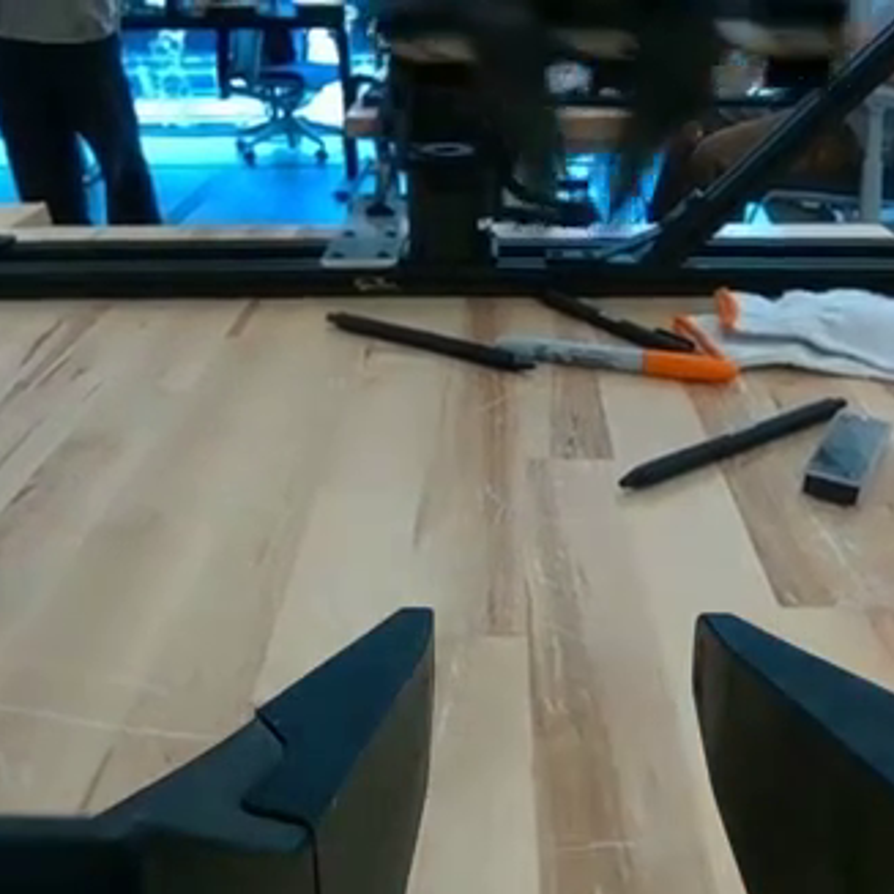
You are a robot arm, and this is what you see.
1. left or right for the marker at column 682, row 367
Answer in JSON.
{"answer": "right"}
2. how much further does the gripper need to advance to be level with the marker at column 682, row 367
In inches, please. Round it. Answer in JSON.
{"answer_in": 15}
